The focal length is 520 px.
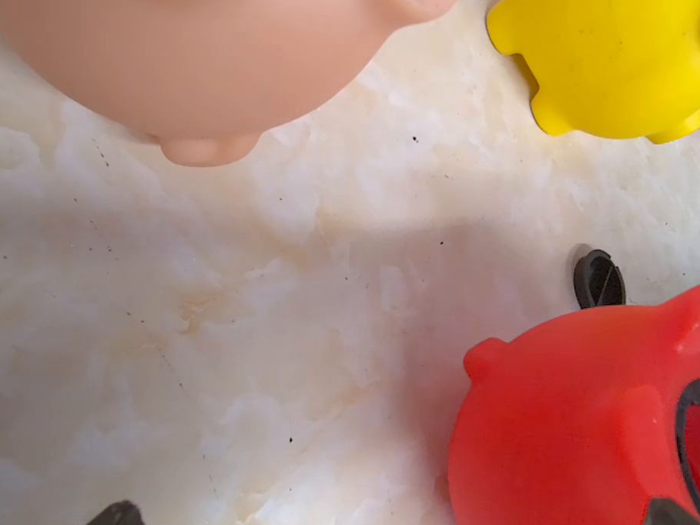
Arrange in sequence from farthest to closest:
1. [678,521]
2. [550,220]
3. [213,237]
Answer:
[550,220] > [213,237] > [678,521]

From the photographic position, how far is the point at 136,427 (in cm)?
14.5

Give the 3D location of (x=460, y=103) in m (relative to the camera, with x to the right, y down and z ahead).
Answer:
(0.054, -0.072, 0.242)

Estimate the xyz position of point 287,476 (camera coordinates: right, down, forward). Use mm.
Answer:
(-19, 62, 165)

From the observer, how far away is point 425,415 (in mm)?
196

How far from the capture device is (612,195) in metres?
0.301

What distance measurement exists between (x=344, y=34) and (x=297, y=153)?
0.085 meters

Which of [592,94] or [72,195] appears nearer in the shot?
[72,195]

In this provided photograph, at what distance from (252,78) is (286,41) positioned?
0.039ft

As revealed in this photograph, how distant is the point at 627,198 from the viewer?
311 mm

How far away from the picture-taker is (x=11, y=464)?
130 millimetres

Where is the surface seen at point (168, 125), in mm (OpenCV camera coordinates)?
(-43, -31, 127)

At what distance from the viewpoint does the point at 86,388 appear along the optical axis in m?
0.141

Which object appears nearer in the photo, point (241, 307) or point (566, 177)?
point (241, 307)

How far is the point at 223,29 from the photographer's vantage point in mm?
95

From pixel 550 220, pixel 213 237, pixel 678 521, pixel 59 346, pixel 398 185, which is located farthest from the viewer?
pixel 550 220

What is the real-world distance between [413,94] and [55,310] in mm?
158

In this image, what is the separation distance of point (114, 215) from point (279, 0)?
3.39 inches

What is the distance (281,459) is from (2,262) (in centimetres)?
9.2

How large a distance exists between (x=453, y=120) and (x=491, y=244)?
0.188 feet

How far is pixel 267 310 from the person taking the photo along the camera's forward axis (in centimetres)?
17.1

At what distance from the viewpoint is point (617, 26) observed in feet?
0.703

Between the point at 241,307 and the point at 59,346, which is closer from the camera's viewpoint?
the point at 59,346
